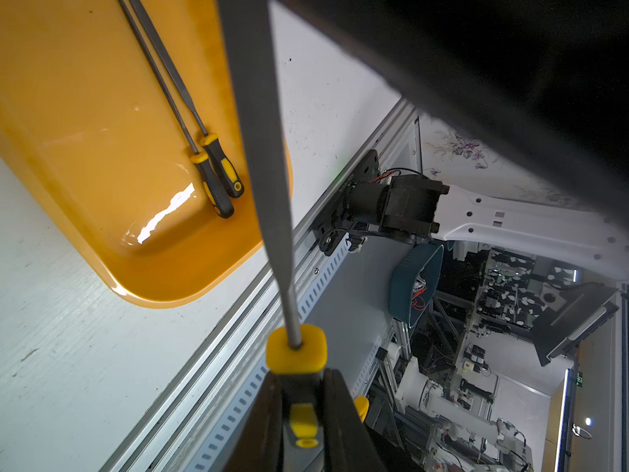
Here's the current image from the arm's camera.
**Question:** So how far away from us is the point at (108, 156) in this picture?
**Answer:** 18.5 cm from the camera.

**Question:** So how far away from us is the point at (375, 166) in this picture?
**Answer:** 48.6 cm from the camera.

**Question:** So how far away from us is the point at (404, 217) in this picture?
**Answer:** 37.2 cm from the camera.

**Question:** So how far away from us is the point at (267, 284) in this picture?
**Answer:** 34.5 cm from the camera.

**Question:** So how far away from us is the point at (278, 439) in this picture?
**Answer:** 6.5 cm from the camera.

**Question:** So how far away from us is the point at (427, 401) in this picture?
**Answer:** 90.6 cm from the camera.

